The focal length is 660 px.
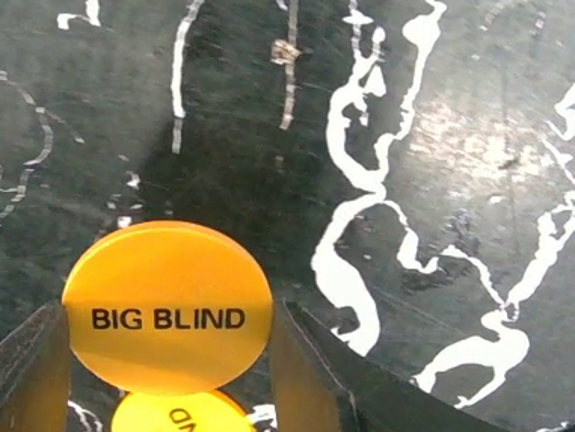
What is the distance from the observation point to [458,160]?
0.172 meters

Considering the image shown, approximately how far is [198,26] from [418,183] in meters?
0.069

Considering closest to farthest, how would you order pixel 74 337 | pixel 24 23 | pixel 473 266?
pixel 74 337 < pixel 24 23 < pixel 473 266

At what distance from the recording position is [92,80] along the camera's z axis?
0.554 ft

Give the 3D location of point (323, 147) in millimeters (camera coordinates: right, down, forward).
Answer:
(9, -18, 173)

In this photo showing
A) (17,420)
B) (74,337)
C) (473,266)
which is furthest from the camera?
(473,266)

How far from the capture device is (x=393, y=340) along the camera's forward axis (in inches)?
7.72

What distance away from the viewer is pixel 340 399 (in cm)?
8.9

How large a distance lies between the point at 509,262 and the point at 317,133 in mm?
61

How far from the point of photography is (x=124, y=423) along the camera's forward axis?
214 mm

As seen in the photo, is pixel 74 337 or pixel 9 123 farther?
pixel 9 123

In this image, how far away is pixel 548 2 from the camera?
156 millimetres

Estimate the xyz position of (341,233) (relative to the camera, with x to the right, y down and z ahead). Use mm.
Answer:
(14, 5, 183)

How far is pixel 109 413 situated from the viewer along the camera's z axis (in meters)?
0.217

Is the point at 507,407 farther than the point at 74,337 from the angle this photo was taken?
Yes

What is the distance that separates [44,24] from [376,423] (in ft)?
0.439

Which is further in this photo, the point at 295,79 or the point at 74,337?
the point at 295,79

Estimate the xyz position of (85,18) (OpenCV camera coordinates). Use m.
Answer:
(-0.052, -0.050, 0.162)

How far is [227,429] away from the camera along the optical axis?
0.692 feet

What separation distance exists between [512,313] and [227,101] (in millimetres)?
97

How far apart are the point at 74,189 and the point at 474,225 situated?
0.109m

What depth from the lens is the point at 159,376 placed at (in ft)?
0.491

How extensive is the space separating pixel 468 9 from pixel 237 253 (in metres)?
0.077
